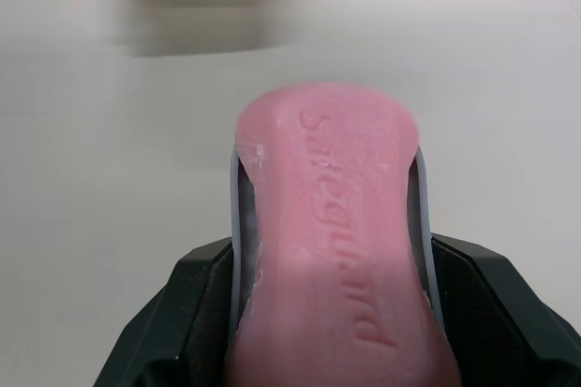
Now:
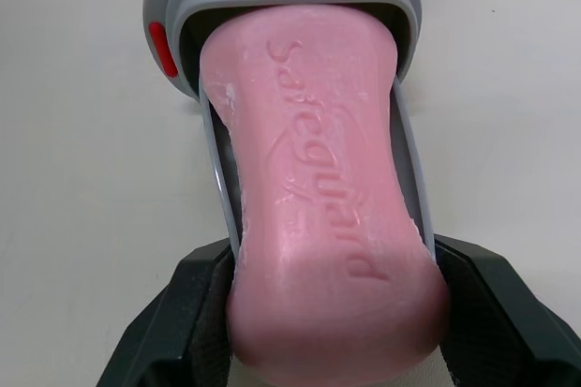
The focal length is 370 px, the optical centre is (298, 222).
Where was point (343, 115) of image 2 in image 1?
moved
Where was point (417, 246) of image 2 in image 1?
moved
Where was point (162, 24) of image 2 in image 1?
moved
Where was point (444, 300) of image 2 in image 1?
on the gripper
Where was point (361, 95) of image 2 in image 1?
moved
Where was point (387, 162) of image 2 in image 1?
moved
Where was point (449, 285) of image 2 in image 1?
on the gripper
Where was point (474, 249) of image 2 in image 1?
on the gripper
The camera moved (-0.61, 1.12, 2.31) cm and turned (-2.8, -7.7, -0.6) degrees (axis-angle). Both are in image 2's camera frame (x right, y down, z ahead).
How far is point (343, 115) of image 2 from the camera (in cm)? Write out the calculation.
In image 1: it moved, so can't triangulate
Depth by eye: about 7.7 cm
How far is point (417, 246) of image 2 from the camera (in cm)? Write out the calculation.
In image 1: it moved, so can't triangulate
Depth by eye: about 7.3 cm
